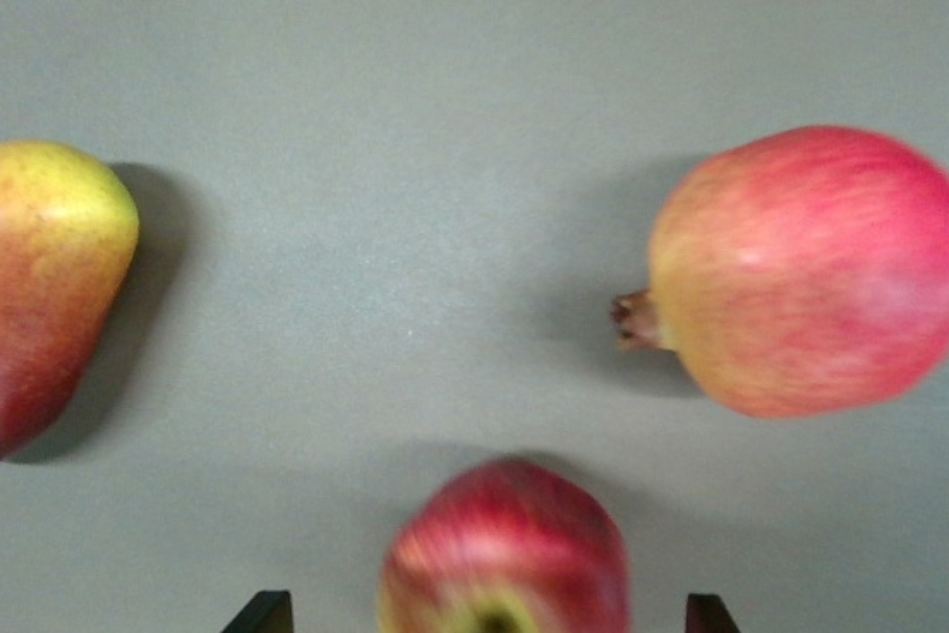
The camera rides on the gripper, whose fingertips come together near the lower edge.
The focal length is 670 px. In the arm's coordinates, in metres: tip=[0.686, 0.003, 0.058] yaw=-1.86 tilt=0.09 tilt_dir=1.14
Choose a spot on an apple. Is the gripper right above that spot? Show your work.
Apple: at (503, 597)
Spot straight below the gripper: (488, 629)
Gap right in the image ≈ 0.005 m
Gap up in the image ≈ 0.008 m
Image right, in the arm's axes = (cos(yaw), sin(yaw)) = (cos(-1.86), sin(-1.86)) = (-0.285, -0.958)
Image up, in the arm's axes = (-sin(yaw), cos(yaw)) = (0.958, -0.285)
Move = gap right * image right + gap up * image up = 0.005 * (-0.285, -0.958) + 0.008 * (0.958, -0.285) = (0.006, -0.007) m
Target = tip + move = (0.686, 0.003) + (0.006, -0.007) = (0.692, -0.004) m
Distance to move = sqrt(0.006^2 + (-0.007)^2) = 0.009 m
Lined up (within 0.02 m)? 0.009 < 0.02, so yes
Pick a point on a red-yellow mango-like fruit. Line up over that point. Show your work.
Red-yellow mango-like fruit: at (36, 294)
Spot straight below the gripper: (488, 629)
Gap right in the image ≈ -0.131 m
Gap up in the image ≈ 0.086 m
Image right, in the arm's axes = (cos(yaw), sin(yaw)) = (cos(-1.86), sin(-1.86)) = (-0.285, -0.958)
Image up, in the arm's axes = (-sin(yaw), cos(yaw)) = (0.958, -0.285)
Move = gap right * image right + gap up * image up = -0.131 * (-0.285, -0.958) + 0.086 * (0.958, -0.285) = (0.120, 0.101) m
Target = tip + move = (0.686, 0.003) + (0.120, 0.101) = (0.806, 0.104) m
Distance to move = sqrt(0.120^2 + 0.101^2) = 0.157 m
Lined up before moving (within 0.02 m)? 0.157 >= 0.02, so no
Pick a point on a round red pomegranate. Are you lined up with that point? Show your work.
Round red pomegranate: at (812, 271)
Spot straight below the gripper: (488, 629)
Gap right in the image ≈ 0.073 m
Gap up in the image ≈ 0.084 m
Image right, in the arm's axes = (cos(yaw), sin(yaw)) = (cos(-1.86), sin(-1.86)) = (-0.285, -0.958)
Image up, in the arm's axes = (-sin(yaw), cos(yaw)) = (0.958, -0.285)
Move = gap right * image right + gap up * image up = 0.073 * (-0.285, -0.958) + 0.084 * (0.958, -0.285) = (0.060, -0.094) m
Target = tip + move = (0.686, 0.003) + (0.060, -0.094) = (0.746, -0.091) m
Distance to move = sqrt(0.060^2 + (-0.094)^2) = 0.112 m
Lined up (within 0.02 m)? 0.112 >= 0.02, so no
